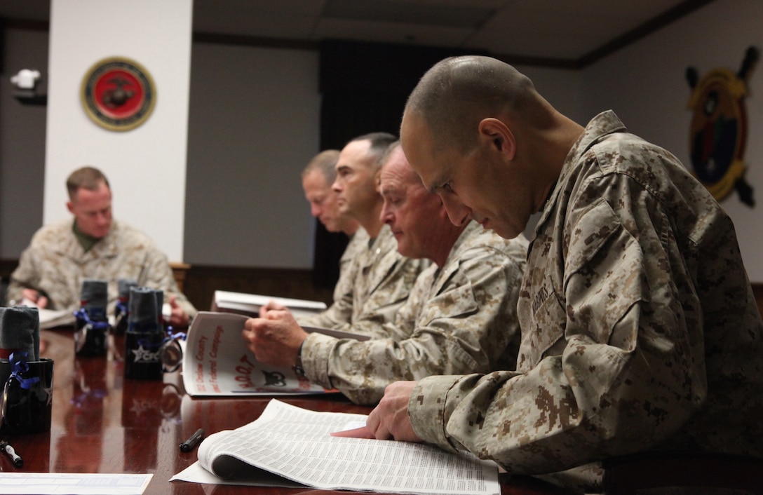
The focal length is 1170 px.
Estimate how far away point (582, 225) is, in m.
1.415
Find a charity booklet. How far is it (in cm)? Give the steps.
Pixel: (235, 360)
Endpoints: (184, 353), (335, 390)
Span in the image = sqrt((335 - 184)^2 + (390 - 353)^2) = 155 px
Actual span ≈ 27.5 cm
Depth = focal length * actual span / span in the image = 1170 * 27.5 / 155 = 207.6 cm
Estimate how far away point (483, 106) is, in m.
1.569
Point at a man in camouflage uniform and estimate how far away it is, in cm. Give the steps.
Pixel: (432, 311)
Endpoints: (311, 380), (523, 238)
Span in the image = sqrt((523 - 311)^2 + (380 - 238)^2) = 255 px
Actual span ≈ 42.9 cm
Depth = focal length * actual span / span in the image = 1170 * 42.9 / 255 = 196.8 cm
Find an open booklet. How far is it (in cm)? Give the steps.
Pixel: (335, 457)
Endpoints: (200, 445), (497, 475)
Span in the image = sqrt((497 - 200)^2 + (475 - 445)^2) = 299 px
Actual span ≈ 37.9 cm
Depth = focal length * actual span / span in the image = 1170 * 37.9 / 299 = 148.3 cm
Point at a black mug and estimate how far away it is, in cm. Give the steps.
Pixel: (143, 355)
Endpoints: (142, 379), (144, 331)
Span in the image = sqrt((144 - 142)^2 + (379 - 331)^2) = 48 px
Actual span ≈ 8.5 cm
Depth = focal length * actual span / span in the image = 1170 * 8.5 / 48 = 207.2 cm
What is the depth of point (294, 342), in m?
2.015
